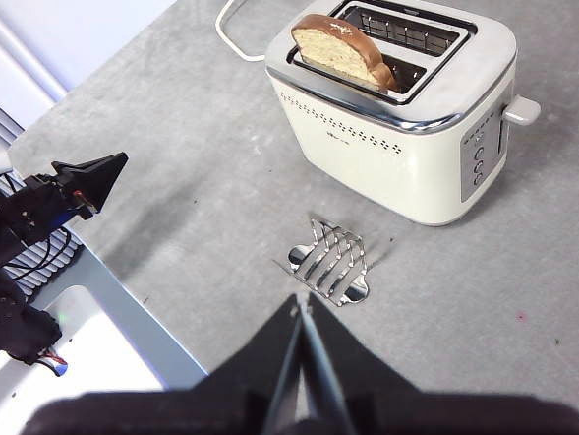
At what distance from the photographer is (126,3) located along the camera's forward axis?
135.1 centimetres

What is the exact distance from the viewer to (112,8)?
4.405 ft

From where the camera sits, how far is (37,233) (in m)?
0.515

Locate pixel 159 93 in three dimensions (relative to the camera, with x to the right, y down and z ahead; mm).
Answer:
(-239, -228, 829)

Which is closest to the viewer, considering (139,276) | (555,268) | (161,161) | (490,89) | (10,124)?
(490,89)

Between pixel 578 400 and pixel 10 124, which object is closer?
pixel 578 400

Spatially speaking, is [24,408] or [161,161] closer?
[24,408]

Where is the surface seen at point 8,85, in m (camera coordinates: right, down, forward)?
(-0.817, -0.385, 1.318)

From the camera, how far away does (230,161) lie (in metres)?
0.678

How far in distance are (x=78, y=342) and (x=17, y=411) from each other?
10.6 centimetres

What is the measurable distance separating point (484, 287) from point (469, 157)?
0.462ft

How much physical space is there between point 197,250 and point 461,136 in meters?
0.372

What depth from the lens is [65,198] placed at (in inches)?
20.89

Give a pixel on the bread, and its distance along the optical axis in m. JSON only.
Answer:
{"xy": [335, 48], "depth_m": 0.409}

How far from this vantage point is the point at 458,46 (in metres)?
0.404

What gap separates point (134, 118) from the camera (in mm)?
813

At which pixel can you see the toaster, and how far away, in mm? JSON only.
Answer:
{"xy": [393, 152], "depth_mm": 416}

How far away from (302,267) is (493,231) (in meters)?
0.223

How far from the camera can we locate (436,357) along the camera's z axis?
439 millimetres
